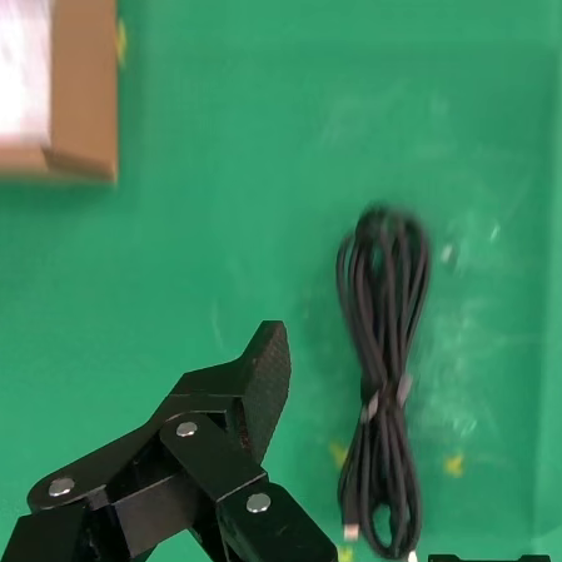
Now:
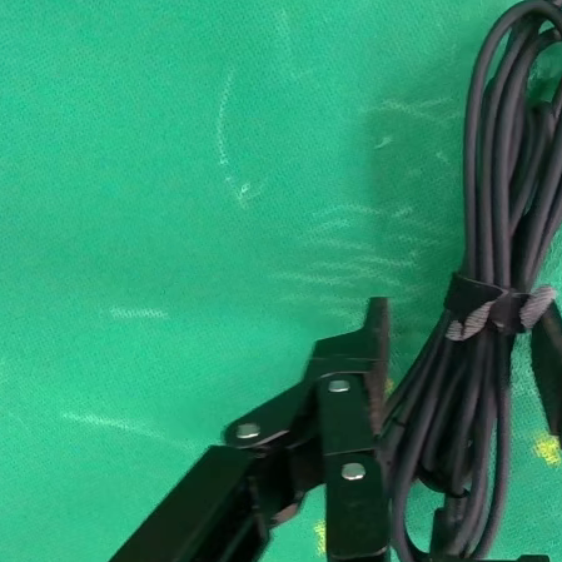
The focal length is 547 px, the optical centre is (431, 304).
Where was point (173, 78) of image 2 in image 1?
[181, 306]
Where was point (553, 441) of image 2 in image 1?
[453, 459]
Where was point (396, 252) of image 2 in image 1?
[327, 370]
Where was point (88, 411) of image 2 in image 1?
hidden
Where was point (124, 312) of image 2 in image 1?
hidden
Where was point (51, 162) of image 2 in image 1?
[124, 369]
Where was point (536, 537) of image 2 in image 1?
[462, 524]
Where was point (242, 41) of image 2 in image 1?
[213, 277]
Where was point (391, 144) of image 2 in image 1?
[308, 311]
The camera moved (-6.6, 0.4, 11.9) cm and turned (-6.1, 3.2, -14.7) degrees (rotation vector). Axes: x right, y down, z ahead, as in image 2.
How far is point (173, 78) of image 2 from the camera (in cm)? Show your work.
Same point in image 1: (181, 306)
Lens distortion: small
Corrected for the turn = (181, 306) rotated by (6.1, -3.2, 14.7) degrees = (156, 177)
Shift in y = 177 − 78 = 99 px
Pixels from centre = 177 − 304 = -127 px
Depth = (focal length × move down − pixels from centre × move ahead) / shift = (547 × 0.4 − (-127) × 11.9) / 99 = (218.8 − (-1511.3)) / 99 = 1730.1 / 99 = 17.5 cm
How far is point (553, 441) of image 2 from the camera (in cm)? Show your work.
Same point in image 1: (453, 459)
Lens distortion: small
Corrected for the turn = (453, 459) rotated by (6.1, -3.2, 14.7) degrees = (391, 395)
Shift in x = 391 − 553 = -162 px
Pixels from centre = 391 − 431 = -40 px
Depth = (focal length × move right − pixels from centre × move ahead) / shift = (547 × (-6.6) − (-40) × 11.9) / (-162) = (-3610.2 − (-476)) / (-162) = -3134.2 / (-162) = 19.3 cm
